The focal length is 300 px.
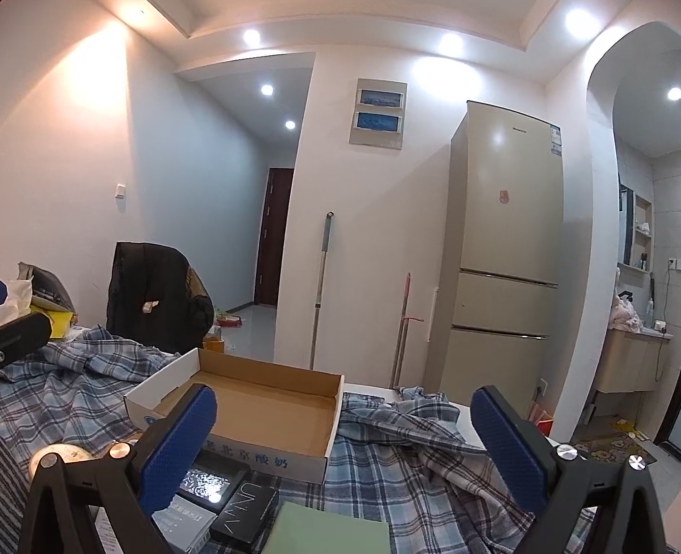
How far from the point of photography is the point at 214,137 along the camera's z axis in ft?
9.315

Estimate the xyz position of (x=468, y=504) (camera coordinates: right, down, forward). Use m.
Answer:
(0.122, 0.213, 0.206)

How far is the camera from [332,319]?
1.782 metres

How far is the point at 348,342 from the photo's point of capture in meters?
1.771

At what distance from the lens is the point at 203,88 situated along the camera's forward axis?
234.6 centimetres

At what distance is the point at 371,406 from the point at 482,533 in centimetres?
24.3

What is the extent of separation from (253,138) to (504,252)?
3711 millimetres

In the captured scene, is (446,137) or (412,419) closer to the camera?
(412,419)

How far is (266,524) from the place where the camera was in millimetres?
179

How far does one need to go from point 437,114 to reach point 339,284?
125.0cm

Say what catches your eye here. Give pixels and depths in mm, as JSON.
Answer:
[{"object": "rumpled plaid cloth", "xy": [407, 467], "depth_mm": 276}, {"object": "black box", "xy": [244, 514], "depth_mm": 172}]

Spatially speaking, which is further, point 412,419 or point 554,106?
point 554,106

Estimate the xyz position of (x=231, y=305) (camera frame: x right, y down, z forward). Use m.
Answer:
(-1.459, 0.362, 3.840)

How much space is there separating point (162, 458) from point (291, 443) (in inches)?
11.09

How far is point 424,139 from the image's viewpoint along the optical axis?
167.4 centimetres

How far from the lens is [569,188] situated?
138.3cm

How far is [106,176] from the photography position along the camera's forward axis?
4.946 ft
